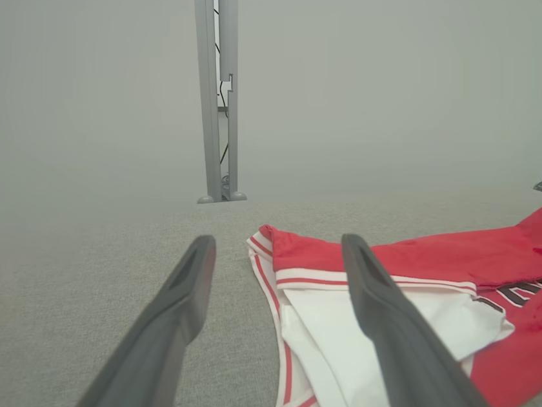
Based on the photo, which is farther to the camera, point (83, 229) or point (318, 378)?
point (83, 229)

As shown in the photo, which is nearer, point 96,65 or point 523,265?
point 523,265

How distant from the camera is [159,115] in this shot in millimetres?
643

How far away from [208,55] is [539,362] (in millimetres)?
648

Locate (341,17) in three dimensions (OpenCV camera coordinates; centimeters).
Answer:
(14.0, -37.1, 64.3)

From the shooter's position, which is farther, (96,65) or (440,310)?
(96,65)

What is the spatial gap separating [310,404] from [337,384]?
1.9 cm

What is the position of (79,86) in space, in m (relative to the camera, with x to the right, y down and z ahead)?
(-0.347, -0.211, 0.591)

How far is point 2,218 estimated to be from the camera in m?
0.661

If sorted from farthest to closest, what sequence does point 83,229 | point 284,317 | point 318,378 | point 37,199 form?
point 37,199, point 83,229, point 284,317, point 318,378

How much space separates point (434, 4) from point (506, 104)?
13.45 inches

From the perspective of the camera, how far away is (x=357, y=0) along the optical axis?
63.5 centimetres

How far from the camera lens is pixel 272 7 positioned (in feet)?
2.011

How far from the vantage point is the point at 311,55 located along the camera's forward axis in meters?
0.664

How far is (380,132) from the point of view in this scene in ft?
2.531

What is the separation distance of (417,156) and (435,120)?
9.5 cm

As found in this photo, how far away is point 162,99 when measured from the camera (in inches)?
24.90

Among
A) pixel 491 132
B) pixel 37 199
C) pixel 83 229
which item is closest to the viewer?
pixel 83 229

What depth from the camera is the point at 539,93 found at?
809 millimetres

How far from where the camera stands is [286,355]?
20.2cm

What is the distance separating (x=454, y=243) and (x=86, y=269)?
0.353 metres

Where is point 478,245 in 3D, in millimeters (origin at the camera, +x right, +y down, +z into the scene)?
(209, 42, 307)

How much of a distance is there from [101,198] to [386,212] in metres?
0.585
